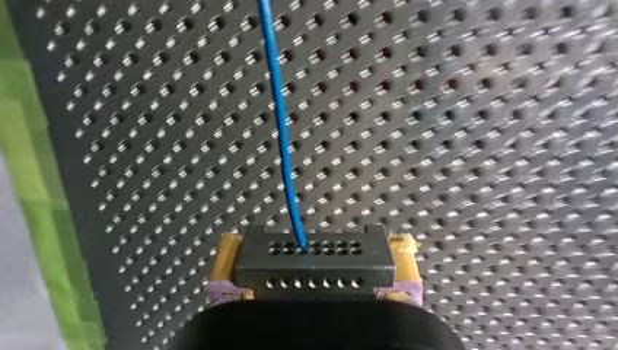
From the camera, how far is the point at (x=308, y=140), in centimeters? 29.4 centimeters
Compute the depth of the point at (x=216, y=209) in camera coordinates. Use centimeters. 32.6 centimeters
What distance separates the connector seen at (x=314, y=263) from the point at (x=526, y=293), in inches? 11.1 inches
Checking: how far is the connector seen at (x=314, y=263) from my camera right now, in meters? 0.113 meters
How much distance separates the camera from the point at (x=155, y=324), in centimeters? 38.8 centimeters
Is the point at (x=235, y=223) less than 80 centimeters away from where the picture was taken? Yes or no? yes
